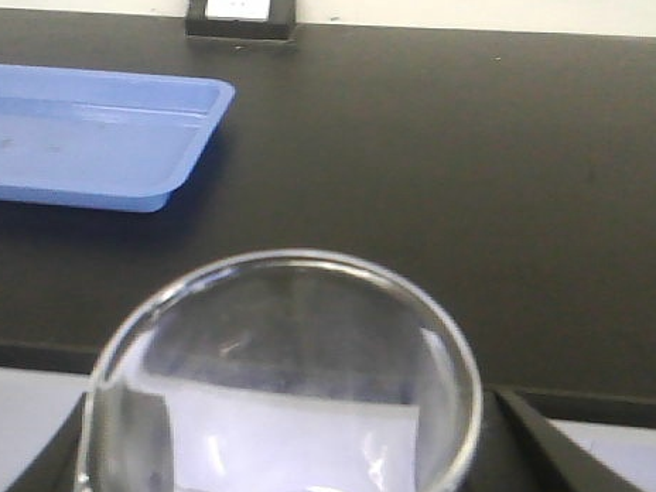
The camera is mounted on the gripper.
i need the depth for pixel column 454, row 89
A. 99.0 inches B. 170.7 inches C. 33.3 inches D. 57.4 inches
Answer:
C.
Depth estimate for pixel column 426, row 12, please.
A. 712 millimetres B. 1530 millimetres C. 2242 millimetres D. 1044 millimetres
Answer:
D.
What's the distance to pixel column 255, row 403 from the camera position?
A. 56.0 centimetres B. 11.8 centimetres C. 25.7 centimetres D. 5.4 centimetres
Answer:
B.
